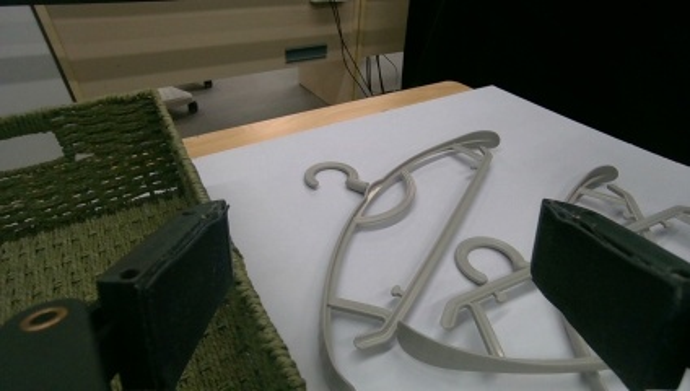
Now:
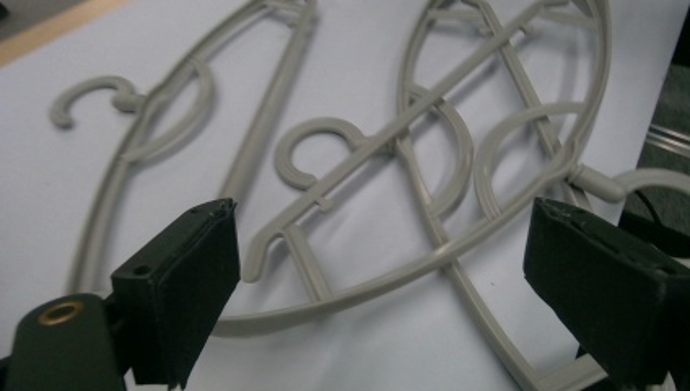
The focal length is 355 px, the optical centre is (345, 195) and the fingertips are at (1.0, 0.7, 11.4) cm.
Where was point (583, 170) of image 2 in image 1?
out of view
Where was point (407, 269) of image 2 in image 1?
[558, 362]
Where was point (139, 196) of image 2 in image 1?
[357, 247]
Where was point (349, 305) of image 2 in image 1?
[513, 370]
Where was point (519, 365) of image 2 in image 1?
out of view
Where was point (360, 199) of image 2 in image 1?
[518, 304]
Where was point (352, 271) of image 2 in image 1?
[517, 348]
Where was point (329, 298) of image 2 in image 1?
[503, 358]
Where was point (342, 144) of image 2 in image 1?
[506, 262]
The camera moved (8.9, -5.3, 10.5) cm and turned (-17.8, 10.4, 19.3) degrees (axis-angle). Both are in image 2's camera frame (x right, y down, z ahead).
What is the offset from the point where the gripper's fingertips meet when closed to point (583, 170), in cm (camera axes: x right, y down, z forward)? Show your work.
Same point in image 1: out of view, so can't triangulate
Depth by eye ≈ 21.5 cm
Right of the camera ≈ 14.6 cm
Down from the camera ≈ -1.6 cm
From the fingertips = (right, down, depth) - fingertips = (14.6, -1.6, 21.5) - (1.0, 0.7, 11.4) = (13.6, -2.3, 10.1) cm
Would the fingertips close on that exact spot? no
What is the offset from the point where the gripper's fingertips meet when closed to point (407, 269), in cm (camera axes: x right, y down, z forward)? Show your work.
Same point in image 1: (558, 362)
Lens distortion: small
With the camera's turn undone = (558, 362) rotated by (17.8, -10.4, -19.3) degrees = (488, 178)
Shift in y = 178 - 269 = -91 px
Pixels from centre = 178 - 195 = -17 px
Depth = (focal length · move down - pixels from centre · move ahead) / shift = (355 · (-5.3) - (-17) · 10.5) / (-91) = (-1881.5 - (-178.5)) / (-91) = -1703 / (-91) = 18.7 cm
Right of the camera = (x - centre x) · depth / focal length = (407 - 345) · 18.7 / 355 = 3.3 cm
Down from the camera = (y - centre y) · depth / focal length = (269 - 195) · 18.7 / 355 = 3.9 cm
From the fingertips = (right, down, depth) - fingertips = (3.3, 3.9, 18.7) - (1.0, 0.7, 11.4) = (2.3, 3.2, 7.3) cm
Would the fingertips close on that exact spot? no
